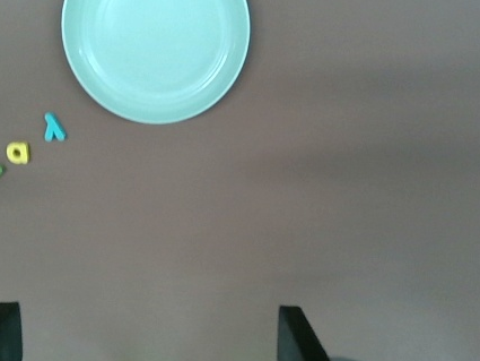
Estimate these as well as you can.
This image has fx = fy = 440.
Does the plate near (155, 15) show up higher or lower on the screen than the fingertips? higher
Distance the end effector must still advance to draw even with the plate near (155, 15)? roughly 331 mm
